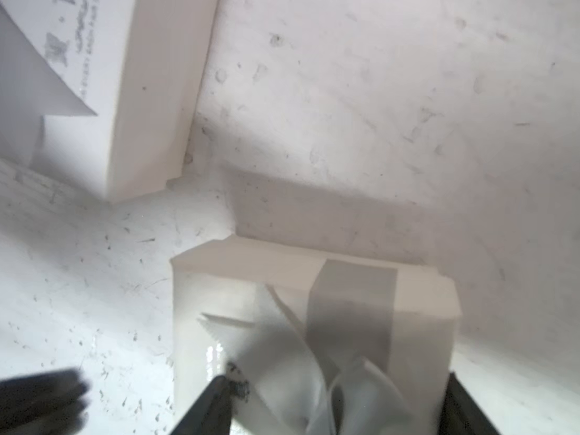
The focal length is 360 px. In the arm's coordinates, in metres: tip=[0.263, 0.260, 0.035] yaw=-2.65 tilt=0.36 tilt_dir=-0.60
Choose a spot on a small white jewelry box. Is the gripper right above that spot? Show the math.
Small white jewelry box: at (246, 308)
Spot straight below the gripper: (335, 391)
Offset right in the image ≈ -0.022 m
Offset up in the image ≈ 0.023 m
Image right, in the arm's axes = (cos(yaw), sin(yaw)) = (cos(-2.65), sin(-2.65)) = (-0.882, -0.472)
Image up, in the arm's axes = (-sin(yaw), cos(yaw)) = (0.472, -0.882)
Move = offset right · image right + offset up · image up = -0.022 · (-0.882, -0.472) + 0.023 · (0.472, -0.882) = (0.030, -0.010) m
Target = tip + move = (0.263, 0.260) + (0.030, -0.010) = (0.293, 0.250) m
Length of the move = √(0.030² + (-0.010)²) = 0.032 m
Lined up (within 0.02 m)? 0.032 ≥ 0.02, so no
